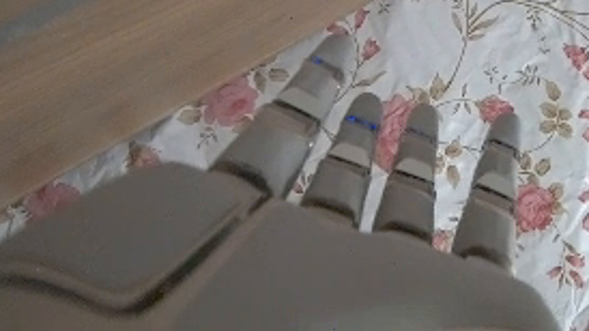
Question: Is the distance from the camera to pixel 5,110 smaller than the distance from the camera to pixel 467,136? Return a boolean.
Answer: true

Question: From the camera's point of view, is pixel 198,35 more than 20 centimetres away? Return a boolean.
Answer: true

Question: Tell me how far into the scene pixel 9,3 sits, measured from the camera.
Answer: 31.2 centimetres

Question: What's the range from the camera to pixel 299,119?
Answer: 12.8 centimetres

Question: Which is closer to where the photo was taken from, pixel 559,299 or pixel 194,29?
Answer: pixel 194,29

